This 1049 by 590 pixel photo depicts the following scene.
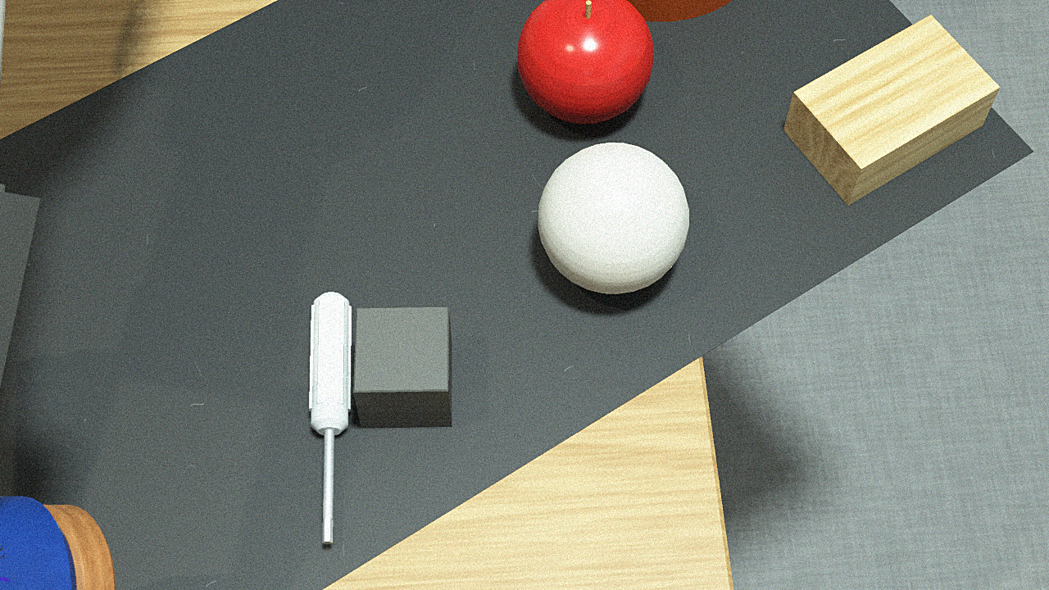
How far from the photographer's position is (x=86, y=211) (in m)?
0.74

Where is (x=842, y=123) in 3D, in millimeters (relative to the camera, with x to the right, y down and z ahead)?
(145, -78, 721)

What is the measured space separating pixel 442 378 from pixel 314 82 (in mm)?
193

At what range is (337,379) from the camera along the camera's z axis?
26.76 inches

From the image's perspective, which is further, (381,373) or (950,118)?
(950,118)

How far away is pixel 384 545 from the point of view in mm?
662

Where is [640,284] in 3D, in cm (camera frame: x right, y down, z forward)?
(5.0, -0.4, 68.6)

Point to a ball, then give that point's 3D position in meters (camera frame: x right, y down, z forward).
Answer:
(613, 218), at (0.037, -0.032, 0.664)

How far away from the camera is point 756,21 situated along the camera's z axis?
0.79 metres

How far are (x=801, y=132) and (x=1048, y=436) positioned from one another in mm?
725

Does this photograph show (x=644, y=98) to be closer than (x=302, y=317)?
No

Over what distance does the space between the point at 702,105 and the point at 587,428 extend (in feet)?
0.59

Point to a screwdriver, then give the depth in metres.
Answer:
(329, 385), 0.678 metres

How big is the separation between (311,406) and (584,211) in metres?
0.14

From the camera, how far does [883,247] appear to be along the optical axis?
4.746 feet

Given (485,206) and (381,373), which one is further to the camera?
(485,206)

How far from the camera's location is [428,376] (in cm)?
65.5

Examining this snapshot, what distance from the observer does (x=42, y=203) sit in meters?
0.74

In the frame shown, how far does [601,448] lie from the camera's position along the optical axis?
68.3 centimetres
